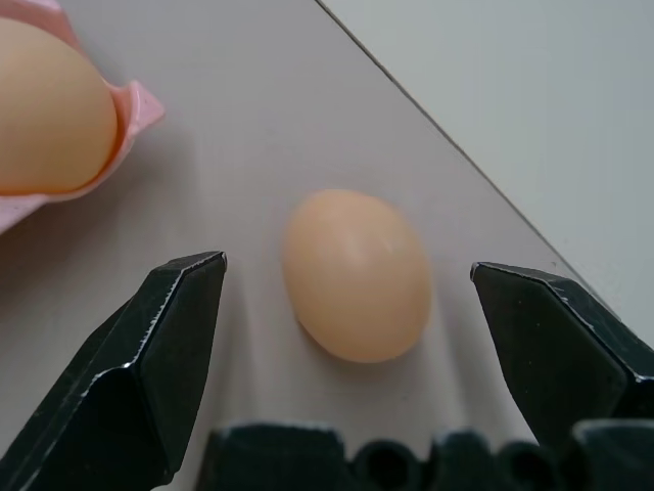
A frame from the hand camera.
- the spot at pixel (x=87, y=166) depth estimate: 98 millimetres
- point-to-point distance the spot at pixel (x=423, y=386)–the spot at pixel (x=264, y=400): 46 millimetres
- d(the spot at pixel (x=394, y=129), the spot at pixel (x=191, y=403)): 124 millimetres
- measured depth of the spot at pixel (x=423, y=386): 116 millimetres
